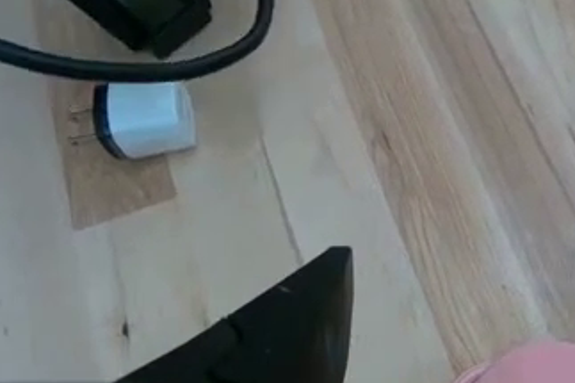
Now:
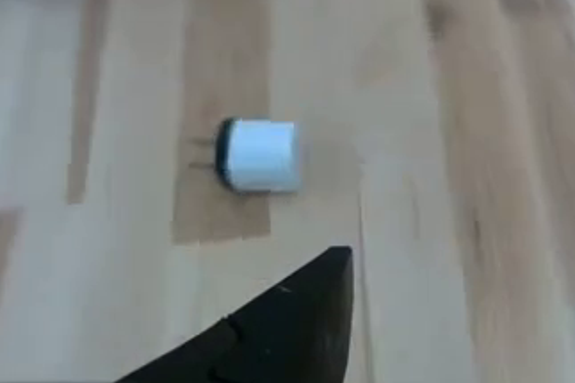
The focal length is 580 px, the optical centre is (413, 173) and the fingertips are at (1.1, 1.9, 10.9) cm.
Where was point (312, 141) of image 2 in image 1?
[197, 91]
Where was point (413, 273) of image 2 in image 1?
[334, 199]
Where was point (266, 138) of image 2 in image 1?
[148, 102]
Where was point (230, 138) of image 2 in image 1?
[106, 104]
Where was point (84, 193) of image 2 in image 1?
out of view
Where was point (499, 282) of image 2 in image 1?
[420, 186]
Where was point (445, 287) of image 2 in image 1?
[369, 204]
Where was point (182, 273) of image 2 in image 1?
[90, 255]
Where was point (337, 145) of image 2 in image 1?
[225, 87]
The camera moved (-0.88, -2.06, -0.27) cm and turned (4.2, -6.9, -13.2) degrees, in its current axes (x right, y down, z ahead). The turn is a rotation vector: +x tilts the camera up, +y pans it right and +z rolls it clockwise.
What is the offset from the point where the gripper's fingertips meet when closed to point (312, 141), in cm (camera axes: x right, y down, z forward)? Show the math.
Same point in image 1: (197, 91)
Lens distortion: small
With the camera's turn undone = (197, 91) rotated by (-4.2, 6.9, 13.2) degrees = (293, 99)
Disparity in y = 99 − 141 = -42 px
Pixels from centre = 99 − 173 = -74 px
Depth = (focal length × move down − pixels from centre × move ahead) / disparity = (580 × (-2.06) − (-74) × (-0.27)) / (-42) = (-1194.8 − 19.98) / (-42) = -1214.78 / (-42) = 28.9 cm
Right of the camera = (x − centre x) × depth / focal length = (312 − 413) × 28.9 / 580 = -5.0 cm
Down from the camera = (y − centre y) × depth / focal length = (141 − 173) × 28.9 / 580 = -1.6 cm
Offset = (right, down, depth) − fingertips = (-5.0, -1.6, 28.9) − (1.1, 1.9, 10.9) = (-6.1, -3.5, 18.0) cm
Is that point where the fingertips would close? no
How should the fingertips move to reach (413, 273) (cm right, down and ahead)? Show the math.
Same point in image 1: (334, 199)
Lens distortion: small
With the camera's turn undone = (334, 199) rotated by (-4.2, 6.9, 13.2) degrees = (395, 230)
Disparity in y = 230 − 273 = -43 px
Pixels from centre = 230 − 173 = 57 px
Depth = (focal length × move down − pixels from centre × move ahead) / disparity = (580 × (-2.06) − 57 × (-0.27)) / (-43) = (-1194.8 − (-15.39)) / (-43) = -1179.41 / (-43) = 27.4 cm
Right of the camera = (x − centre x) × depth / focal length = (413 − 413) × 27.4 / 580 = 0.0 cm
Down from the camera = (y − centre y) × depth / focal length = (273 − 173) × 27.4 / 580 = 4.7 cm
Offset = (right, down, depth) − fingertips = (0.0, 4.7, 27.4) − (1.1, 1.9, 10.9) = (-1.1, 2.8, 16.5) cm
Is that point where the fingertips would close? no
